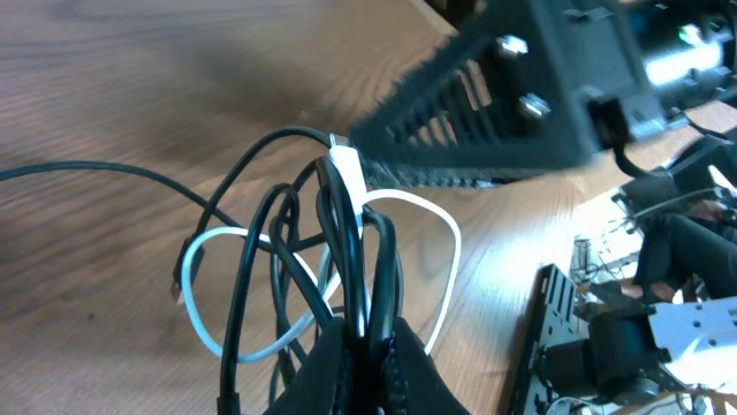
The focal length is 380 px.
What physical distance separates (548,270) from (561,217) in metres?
0.208

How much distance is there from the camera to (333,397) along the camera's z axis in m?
0.061

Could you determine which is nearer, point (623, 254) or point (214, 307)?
point (214, 307)

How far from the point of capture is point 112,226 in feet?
0.974

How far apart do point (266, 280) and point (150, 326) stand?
10.0cm

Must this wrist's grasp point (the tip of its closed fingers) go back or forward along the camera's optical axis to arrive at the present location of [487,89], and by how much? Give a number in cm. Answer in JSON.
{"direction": "forward", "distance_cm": 3.1}

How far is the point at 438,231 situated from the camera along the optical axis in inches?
20.75

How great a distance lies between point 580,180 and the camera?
2.996 feet

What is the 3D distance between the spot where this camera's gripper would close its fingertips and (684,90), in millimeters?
158

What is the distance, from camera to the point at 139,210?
314mm

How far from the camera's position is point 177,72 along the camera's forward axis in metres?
0.403

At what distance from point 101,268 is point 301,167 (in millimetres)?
221

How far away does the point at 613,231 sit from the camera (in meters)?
2.885

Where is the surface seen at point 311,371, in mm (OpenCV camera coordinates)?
(-11, 30, 67)

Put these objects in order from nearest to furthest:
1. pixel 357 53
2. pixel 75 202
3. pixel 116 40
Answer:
1. pixel 75 202
2. pixel 116 40
3. pixel 357 53

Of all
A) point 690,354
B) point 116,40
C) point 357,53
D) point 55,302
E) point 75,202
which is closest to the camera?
point 55,302

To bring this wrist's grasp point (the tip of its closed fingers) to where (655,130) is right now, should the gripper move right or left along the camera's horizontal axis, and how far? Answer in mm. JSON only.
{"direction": "right", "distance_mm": 94}

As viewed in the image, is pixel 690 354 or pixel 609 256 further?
pixel 609 256

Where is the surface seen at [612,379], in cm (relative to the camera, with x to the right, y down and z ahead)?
(25.4, 18.1, 39.0)

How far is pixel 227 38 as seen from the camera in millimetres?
472

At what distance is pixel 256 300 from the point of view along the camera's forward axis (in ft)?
1.098

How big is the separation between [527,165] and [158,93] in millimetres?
385

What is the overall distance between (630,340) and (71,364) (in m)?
0.486

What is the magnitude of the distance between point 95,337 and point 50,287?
0.151ft

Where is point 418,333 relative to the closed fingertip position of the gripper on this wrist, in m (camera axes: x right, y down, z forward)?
(0.054, 0.108, 0.326)

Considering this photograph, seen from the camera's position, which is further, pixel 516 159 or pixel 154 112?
pixel 154 112

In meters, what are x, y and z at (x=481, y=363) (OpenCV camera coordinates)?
(0.135, 0.191, 0.457)
